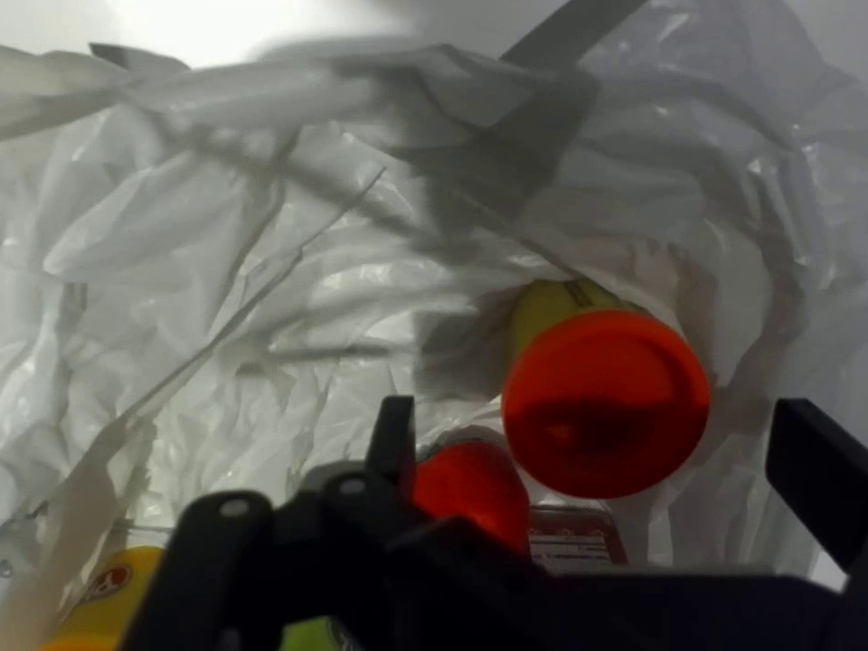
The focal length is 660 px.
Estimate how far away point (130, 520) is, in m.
0.226
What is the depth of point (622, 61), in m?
0.124
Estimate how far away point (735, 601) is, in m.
0.090
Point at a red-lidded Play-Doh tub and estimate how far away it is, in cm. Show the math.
Pixel: (608, 397)
Opposite edges: (505, 380), (710, 403)
Span in the image = sqrt((710 - 505)^2 + (403 - 380)^2) = 206 px
Real span ≈ 5.1 cm
Distance = focal length * real span / span in the image = 660 * 5.1 / 206 = 16.3 cm
